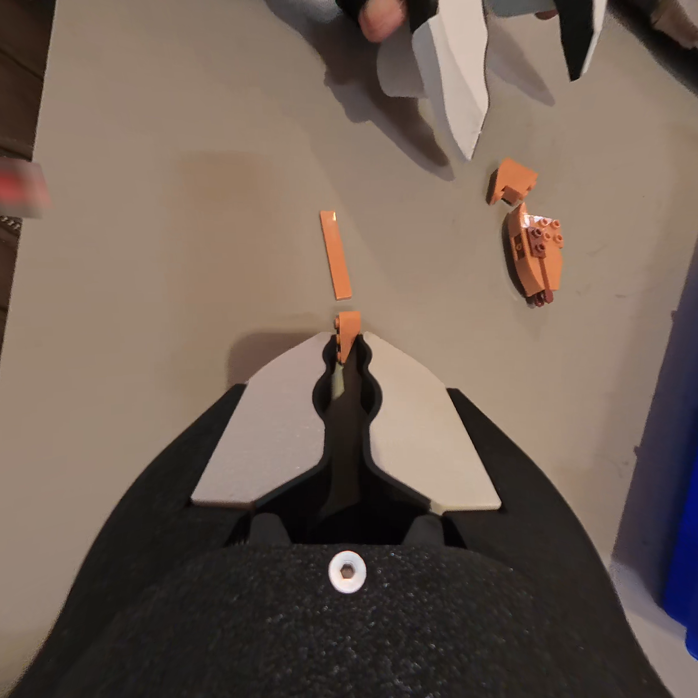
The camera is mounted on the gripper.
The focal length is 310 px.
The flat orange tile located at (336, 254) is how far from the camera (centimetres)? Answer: 15.6 cm
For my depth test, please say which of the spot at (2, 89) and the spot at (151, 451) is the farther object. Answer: the spot at (2, 89)
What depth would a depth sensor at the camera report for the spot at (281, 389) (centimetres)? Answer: 9.3 cm
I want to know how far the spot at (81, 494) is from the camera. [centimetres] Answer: 12.6 cm
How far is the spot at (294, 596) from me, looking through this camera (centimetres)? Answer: 4.6 cm
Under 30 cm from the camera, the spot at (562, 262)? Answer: yes
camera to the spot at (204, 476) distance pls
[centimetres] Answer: 6.7 cm
